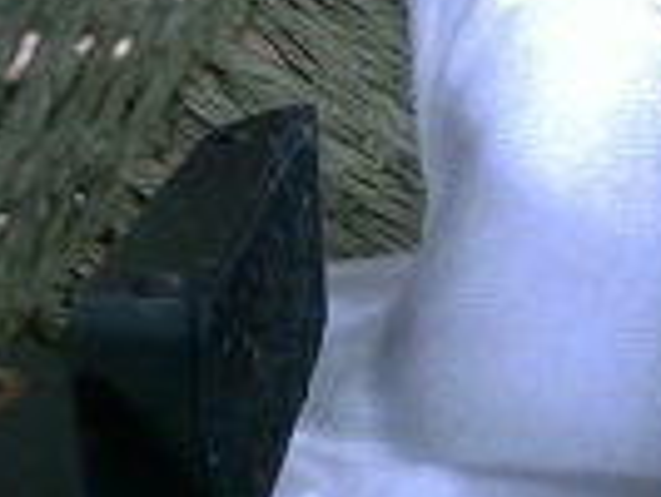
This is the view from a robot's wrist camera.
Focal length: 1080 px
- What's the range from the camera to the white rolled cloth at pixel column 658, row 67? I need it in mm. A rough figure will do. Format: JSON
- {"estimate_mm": 97}
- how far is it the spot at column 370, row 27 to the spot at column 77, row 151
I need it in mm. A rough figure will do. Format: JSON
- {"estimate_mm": 47}
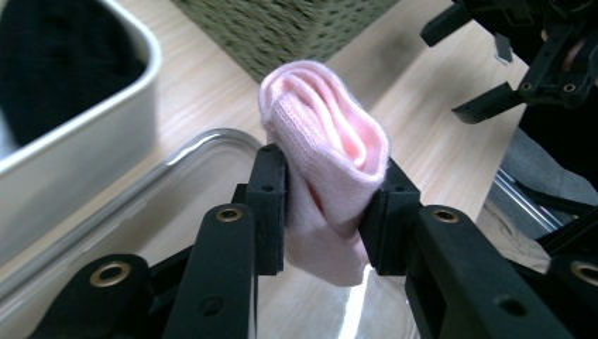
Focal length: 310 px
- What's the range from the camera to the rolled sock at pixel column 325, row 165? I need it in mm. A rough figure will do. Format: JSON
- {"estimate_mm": 84}
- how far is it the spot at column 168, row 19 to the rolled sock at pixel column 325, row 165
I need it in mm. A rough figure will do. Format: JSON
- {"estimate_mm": 232}
